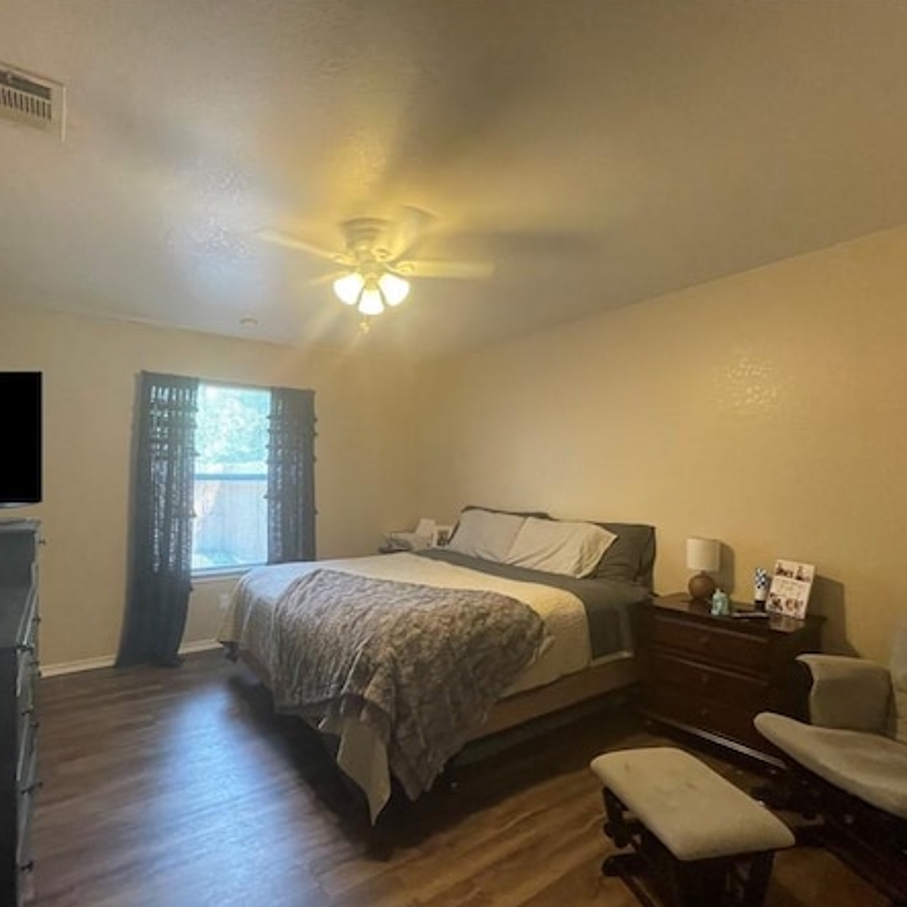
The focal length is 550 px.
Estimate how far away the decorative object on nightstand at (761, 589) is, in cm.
285.2
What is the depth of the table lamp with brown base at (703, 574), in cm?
302.3
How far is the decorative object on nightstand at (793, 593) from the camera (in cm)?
272.7
